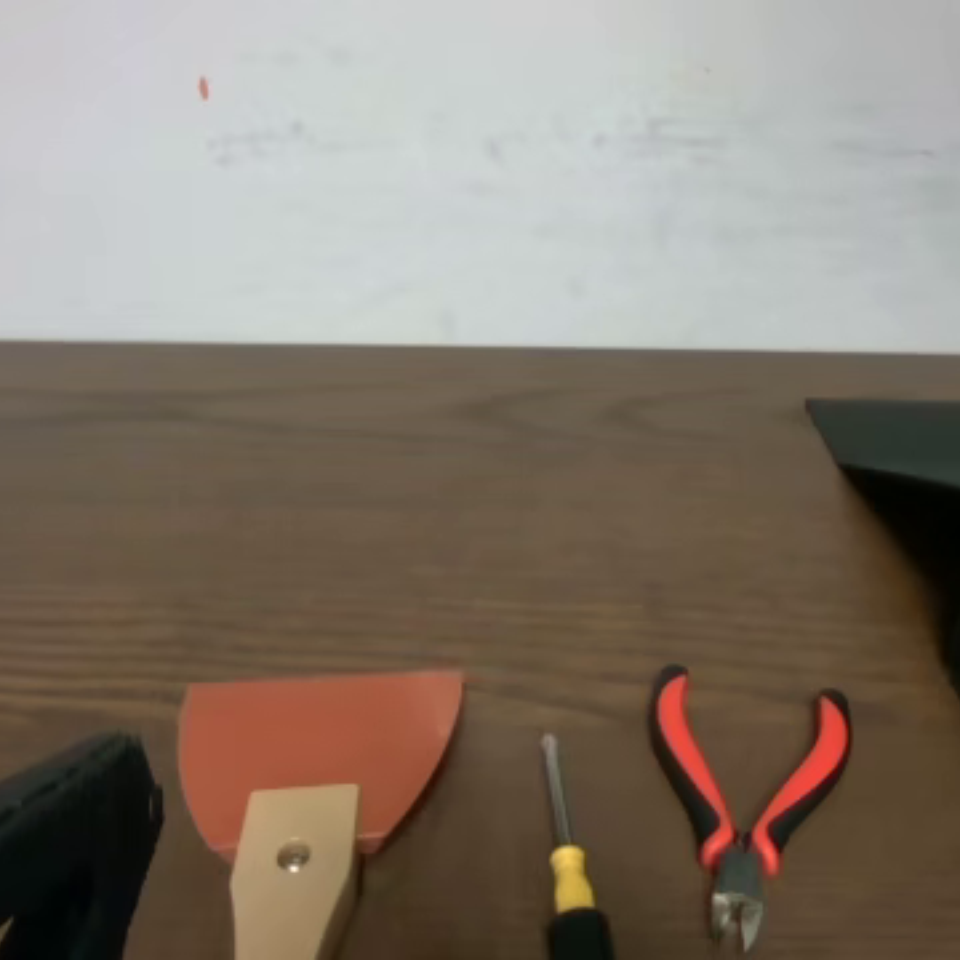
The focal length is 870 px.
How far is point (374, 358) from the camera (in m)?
0.61
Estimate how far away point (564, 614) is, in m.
0.38
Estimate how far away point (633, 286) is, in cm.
64.3
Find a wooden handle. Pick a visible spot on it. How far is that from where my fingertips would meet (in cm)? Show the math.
Where the fingertips would meet: pixel (575, 788), depth ≈ 9.5 cm
Wooden handle: pixel (294, 862), depth ≈ 25.8 cm
Forward = object depth − fingertip depth = 25.8 − 9.5 = 16.3 cm
Right of the fingertips ≈ -8.6 cm
Down from the fingertips ≈ 8.0 cm
Straight-line distance = √(forward² + right² + down²) = √(16.3² + (-8.6)² + 8.0²) = 20.1 cm
